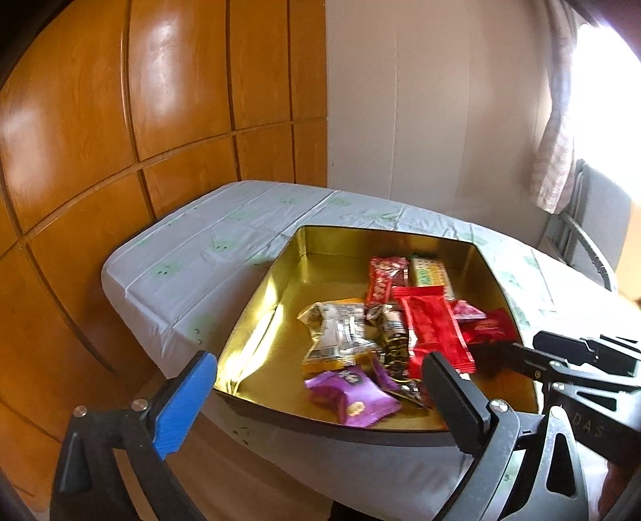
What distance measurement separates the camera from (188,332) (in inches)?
10.49

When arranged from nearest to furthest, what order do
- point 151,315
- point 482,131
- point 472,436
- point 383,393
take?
point 472,436, point 383,393, point 151,315, point 482,131

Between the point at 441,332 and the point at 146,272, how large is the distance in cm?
45.9

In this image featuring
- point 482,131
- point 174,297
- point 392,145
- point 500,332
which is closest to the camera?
point 500,332

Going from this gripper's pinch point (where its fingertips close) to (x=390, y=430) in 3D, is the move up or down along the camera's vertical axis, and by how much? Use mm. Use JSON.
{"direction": "down", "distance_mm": 64}

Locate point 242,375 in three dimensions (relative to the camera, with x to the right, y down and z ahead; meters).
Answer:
(-0.074, 0.094, 0.222)

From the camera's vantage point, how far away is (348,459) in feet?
0.53

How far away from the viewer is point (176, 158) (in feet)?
1.91

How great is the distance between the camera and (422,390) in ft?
0.60

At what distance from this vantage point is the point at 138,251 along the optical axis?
0.43 metres

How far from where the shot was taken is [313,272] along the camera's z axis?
1.168 feet

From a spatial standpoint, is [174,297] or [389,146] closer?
[174,297]

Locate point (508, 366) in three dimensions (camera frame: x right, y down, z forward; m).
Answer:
(0.191, 0.087, 0.181)

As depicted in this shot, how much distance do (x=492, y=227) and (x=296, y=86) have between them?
4.244ft

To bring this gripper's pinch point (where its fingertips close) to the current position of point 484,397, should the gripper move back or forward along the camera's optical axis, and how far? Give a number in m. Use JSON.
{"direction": "back", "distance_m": 0.065}

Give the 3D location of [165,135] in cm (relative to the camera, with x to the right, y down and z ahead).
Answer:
(-43.4, -41.1, 51.3)

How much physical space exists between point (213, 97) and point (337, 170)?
987mm

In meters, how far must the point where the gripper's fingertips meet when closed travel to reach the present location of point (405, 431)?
0.09

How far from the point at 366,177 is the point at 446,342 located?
1.39m

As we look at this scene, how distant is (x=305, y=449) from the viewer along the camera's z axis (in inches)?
6.76

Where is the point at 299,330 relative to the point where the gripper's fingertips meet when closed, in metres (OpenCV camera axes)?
(-0.020, 0.022, 0.143)

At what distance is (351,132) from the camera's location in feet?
4.11

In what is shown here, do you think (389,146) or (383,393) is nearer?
(383,393)

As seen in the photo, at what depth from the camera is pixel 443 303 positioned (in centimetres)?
23.7

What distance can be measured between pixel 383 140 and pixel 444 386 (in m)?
1.43

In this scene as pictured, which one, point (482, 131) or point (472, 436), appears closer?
point (472, 436)

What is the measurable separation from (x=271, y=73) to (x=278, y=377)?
109.5cm
